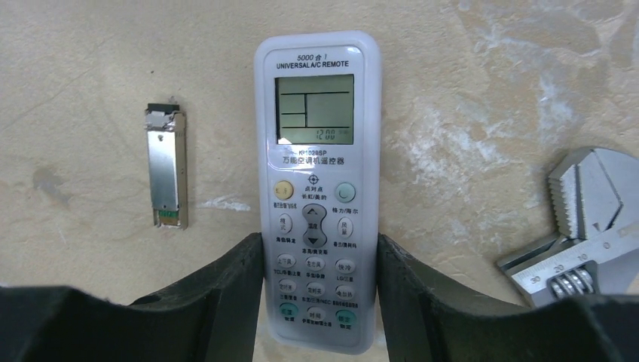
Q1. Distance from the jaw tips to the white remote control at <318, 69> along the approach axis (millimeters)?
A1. ~28 mm

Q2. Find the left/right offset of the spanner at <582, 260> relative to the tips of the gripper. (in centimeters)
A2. 10.6 cm to the right

